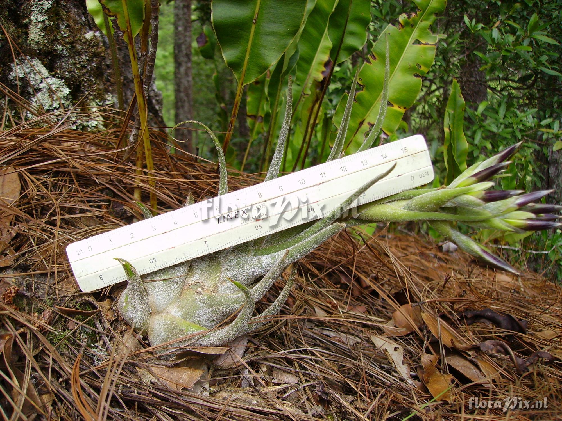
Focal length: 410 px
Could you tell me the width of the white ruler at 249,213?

22 millimetres.

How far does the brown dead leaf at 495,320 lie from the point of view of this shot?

227 millimetres.

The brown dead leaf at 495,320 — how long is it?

38 millimetres.

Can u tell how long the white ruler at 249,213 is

177 millimetres.

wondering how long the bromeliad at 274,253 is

195 millimetres.

